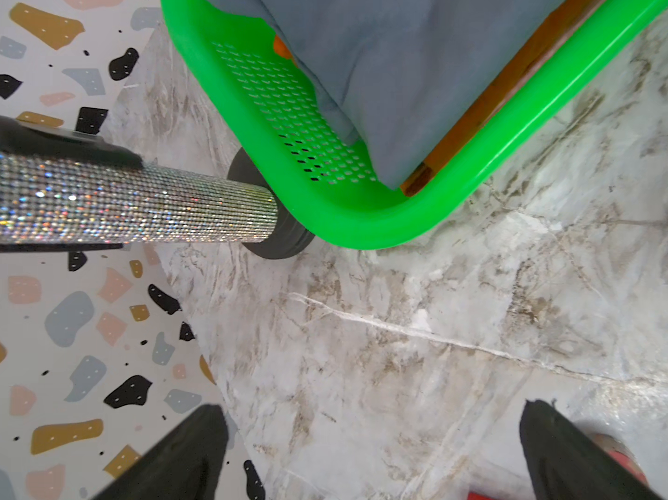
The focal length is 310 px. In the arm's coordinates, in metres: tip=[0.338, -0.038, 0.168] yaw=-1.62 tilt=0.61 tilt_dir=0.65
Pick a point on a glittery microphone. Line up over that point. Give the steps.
Glittery microphone: pixel (102, 204)
Spot straight below the gripper: (459, 307)
Gap right in the picture ≈ -0.117 m
Gap up in the picture ≈ 0.064 m
Picture right, in the arm's axes = (cos(yaw), sin(yaw)) = (cos(-1.62), sin(-1.62)) = (-0.049, -0.999)
Picture up, in the arm's axes = (-sin(yaw), cos(yaw)) = (0.999, -0.049)
Move = gap right × picture right + gap up × picture up = -0.117 × (-0.049, -0.999) + 0.064 × (0.999, -0.049) = (0.070, 0.114) m
Target = tip + move = (0.338, -0.038) + (0.070, 0.114) = (0.408, 0.076) m
Distance to move = √(0.070² + 0.114²) = 0.134 m
Already lined up (within 0.02 m)? 0.134 ≥ 0.02, so no
